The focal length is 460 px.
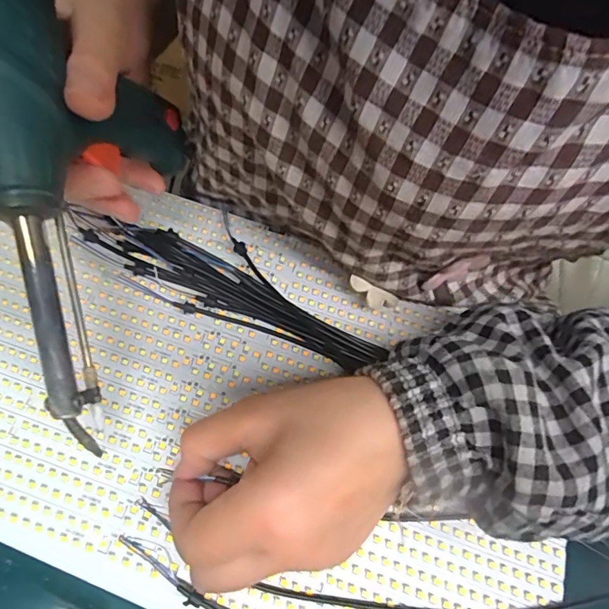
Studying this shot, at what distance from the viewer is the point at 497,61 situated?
0.183 metres

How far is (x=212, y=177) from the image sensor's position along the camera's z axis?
305 mm

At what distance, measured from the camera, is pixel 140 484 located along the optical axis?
218 millimetres

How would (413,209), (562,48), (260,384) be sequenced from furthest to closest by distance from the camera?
(260,384), (413,209), (562,48)

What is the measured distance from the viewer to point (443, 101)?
19.5 cm

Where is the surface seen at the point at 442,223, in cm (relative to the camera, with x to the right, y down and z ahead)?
(5.7, -3.2, 22.1)

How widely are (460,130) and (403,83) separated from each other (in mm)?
28

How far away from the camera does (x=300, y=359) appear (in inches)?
10.94

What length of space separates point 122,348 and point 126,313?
24 millimetres

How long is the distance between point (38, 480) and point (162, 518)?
6.8 centimetres

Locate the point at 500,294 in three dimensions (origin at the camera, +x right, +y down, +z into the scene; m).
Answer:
(0.122, -0.002, 0.323)

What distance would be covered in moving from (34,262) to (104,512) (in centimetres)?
12.4

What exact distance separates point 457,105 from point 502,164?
0.088 ft

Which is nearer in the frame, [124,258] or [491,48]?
[491,48]

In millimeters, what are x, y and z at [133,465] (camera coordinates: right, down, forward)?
(-91, 85, 223)

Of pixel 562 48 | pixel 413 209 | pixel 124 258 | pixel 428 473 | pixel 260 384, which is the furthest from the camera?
pixel 124 258

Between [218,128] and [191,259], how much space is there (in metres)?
0.073

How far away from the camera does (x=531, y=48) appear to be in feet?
0.574

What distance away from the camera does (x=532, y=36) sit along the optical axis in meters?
0.174

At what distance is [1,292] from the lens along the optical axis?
0.852 ft

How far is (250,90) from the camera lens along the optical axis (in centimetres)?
22.8

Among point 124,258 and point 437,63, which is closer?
point 437,63

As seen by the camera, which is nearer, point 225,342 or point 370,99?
point 370,99
